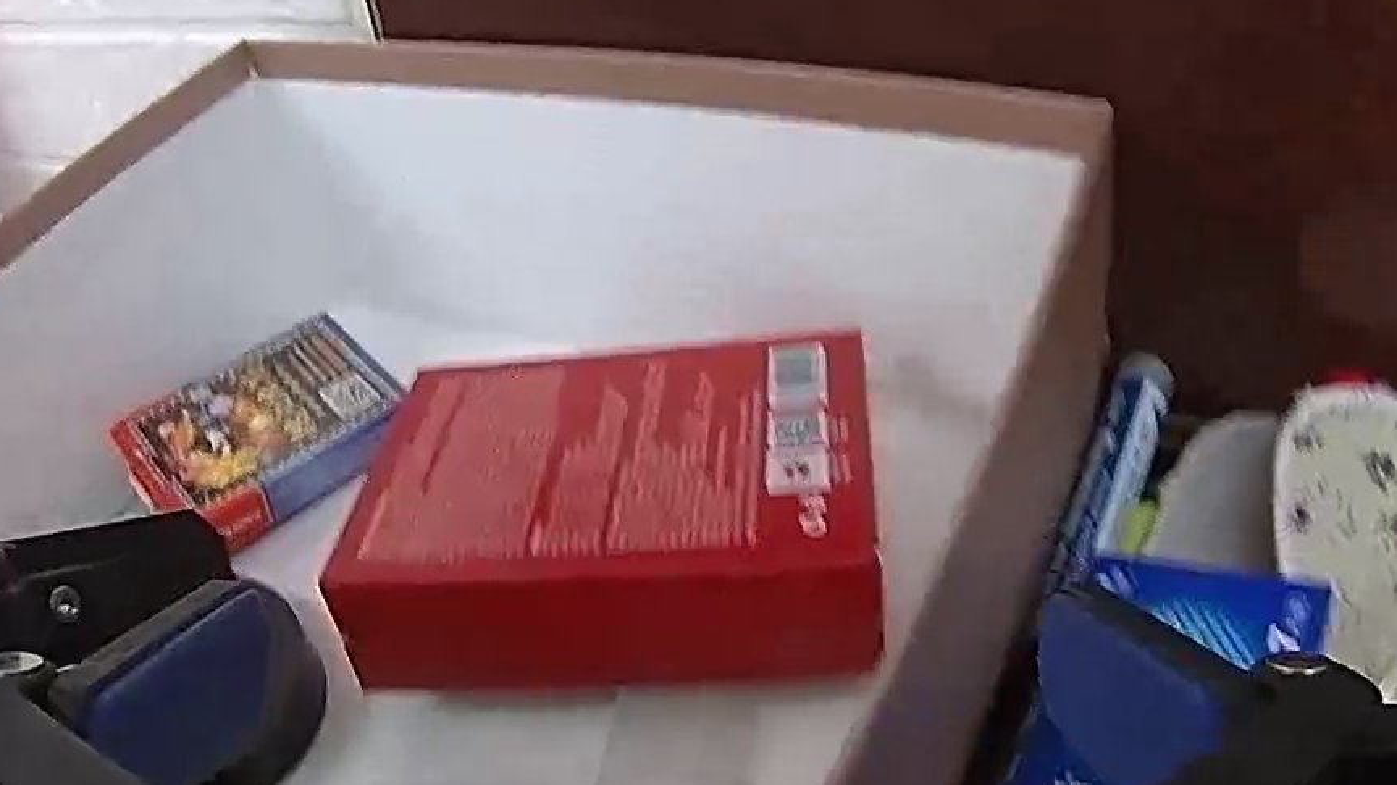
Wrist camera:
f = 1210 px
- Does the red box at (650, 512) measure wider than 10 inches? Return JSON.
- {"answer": false}
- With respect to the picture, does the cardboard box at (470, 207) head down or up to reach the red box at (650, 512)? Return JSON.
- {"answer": "down"}
